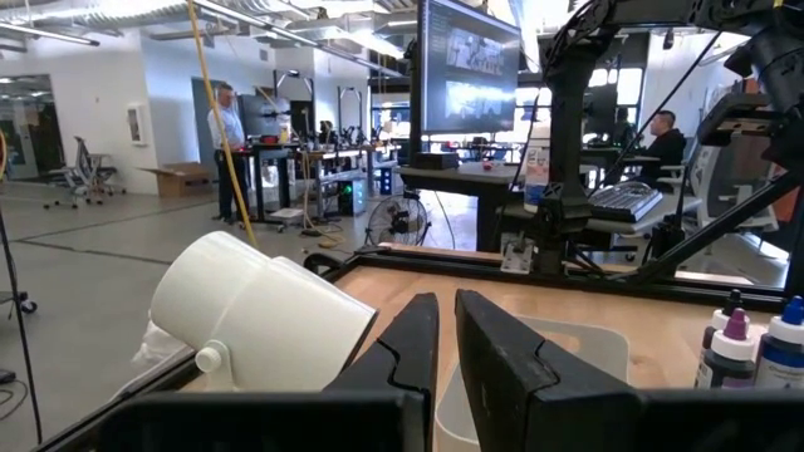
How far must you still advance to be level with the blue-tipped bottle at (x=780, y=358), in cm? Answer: 21.1 cm
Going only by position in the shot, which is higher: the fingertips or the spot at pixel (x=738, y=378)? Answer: the fingertips
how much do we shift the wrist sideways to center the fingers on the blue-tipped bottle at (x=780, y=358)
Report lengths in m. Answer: 0.332 m to the right
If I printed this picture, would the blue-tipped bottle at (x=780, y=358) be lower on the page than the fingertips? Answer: yes
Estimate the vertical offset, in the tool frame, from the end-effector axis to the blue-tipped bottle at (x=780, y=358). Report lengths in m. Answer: 0.180 m down
